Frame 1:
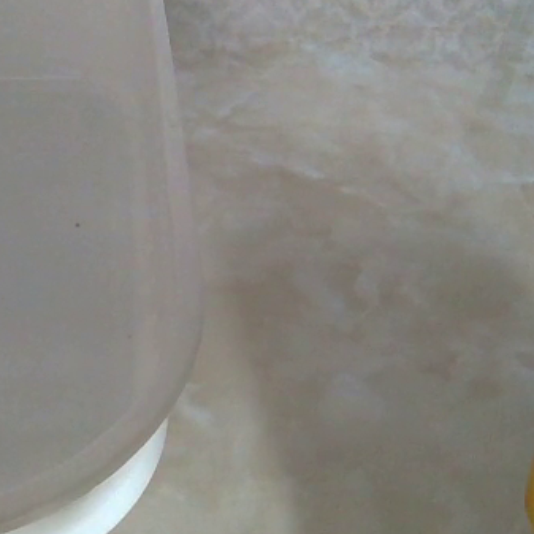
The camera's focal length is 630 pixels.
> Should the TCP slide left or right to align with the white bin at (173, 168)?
left
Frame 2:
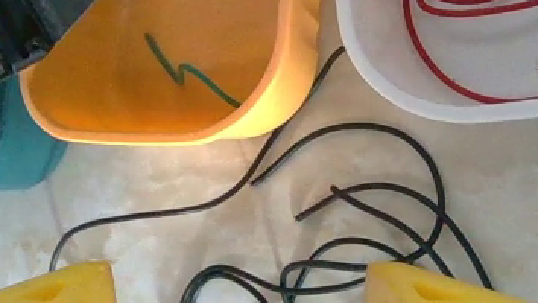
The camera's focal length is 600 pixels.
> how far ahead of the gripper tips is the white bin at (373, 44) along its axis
That'd be 6.0 inches.
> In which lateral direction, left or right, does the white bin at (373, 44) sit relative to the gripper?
Looks like right.
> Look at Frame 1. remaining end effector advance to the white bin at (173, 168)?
3.3 inches from the fingertips.
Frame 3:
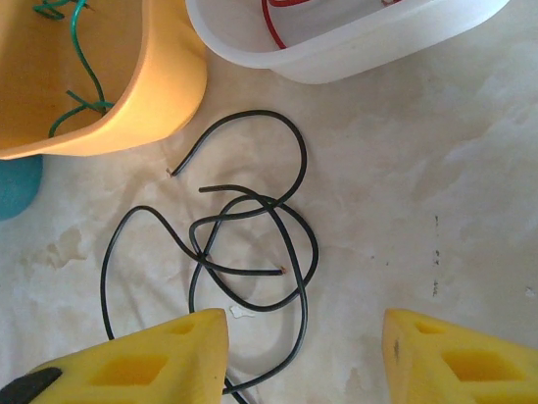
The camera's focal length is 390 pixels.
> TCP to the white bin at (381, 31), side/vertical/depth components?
You'd move 1.2 inches to the right, 2.4 inches up and 3.7 inches forward.
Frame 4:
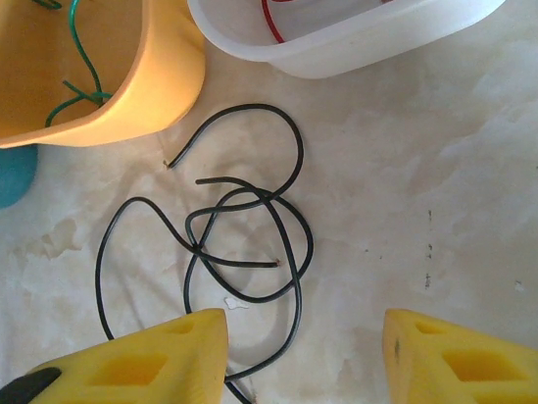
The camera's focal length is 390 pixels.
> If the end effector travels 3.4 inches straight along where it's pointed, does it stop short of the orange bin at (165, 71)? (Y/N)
Y
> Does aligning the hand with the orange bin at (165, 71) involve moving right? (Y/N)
N
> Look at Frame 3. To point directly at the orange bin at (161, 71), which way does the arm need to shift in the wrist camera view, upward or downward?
Needs to go up.
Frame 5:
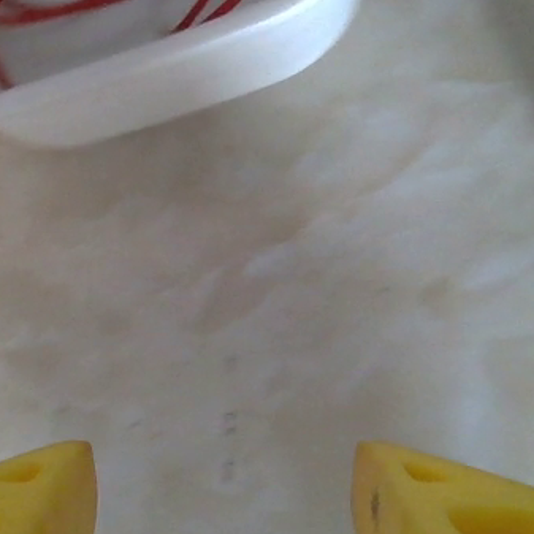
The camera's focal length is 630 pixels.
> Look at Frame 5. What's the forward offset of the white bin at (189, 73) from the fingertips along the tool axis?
About 4.0 inches along the axis.
